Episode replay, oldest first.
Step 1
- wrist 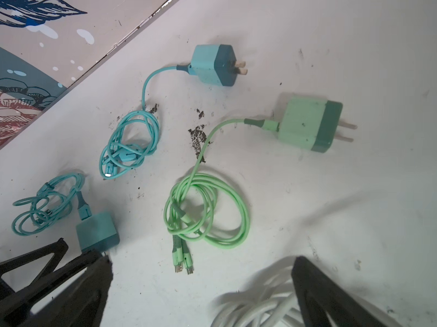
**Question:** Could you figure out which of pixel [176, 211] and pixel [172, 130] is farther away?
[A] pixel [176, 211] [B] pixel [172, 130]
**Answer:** [B]

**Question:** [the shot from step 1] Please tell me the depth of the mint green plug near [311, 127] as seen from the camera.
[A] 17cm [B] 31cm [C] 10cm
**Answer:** [A]

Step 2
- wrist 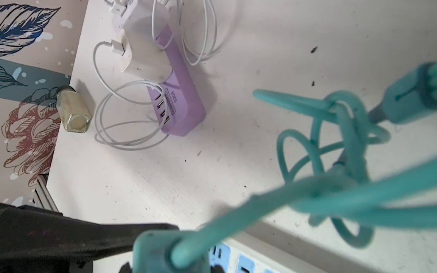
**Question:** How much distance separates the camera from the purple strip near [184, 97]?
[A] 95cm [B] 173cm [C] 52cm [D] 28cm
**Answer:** [D]

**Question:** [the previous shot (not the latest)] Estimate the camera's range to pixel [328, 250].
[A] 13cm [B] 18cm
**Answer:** [B]

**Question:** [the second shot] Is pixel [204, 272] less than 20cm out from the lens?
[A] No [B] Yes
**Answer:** [B]

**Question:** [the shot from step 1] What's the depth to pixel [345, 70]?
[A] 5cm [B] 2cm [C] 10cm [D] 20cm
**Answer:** [D]

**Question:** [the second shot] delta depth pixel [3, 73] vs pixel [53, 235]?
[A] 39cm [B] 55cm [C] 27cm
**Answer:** [A]

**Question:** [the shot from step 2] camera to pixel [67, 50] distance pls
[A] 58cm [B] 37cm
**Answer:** [A]

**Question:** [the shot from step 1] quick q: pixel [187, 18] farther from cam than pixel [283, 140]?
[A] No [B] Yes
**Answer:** [B]

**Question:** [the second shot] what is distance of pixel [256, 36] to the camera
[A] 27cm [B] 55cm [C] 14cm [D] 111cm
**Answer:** [A]

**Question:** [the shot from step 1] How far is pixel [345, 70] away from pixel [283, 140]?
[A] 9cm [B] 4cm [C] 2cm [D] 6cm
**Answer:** [A]

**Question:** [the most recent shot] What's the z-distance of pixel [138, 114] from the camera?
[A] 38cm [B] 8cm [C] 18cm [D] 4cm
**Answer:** [A]

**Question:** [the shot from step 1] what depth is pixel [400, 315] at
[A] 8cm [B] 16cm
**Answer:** [B]

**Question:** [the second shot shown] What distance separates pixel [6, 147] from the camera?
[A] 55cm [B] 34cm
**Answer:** [A]

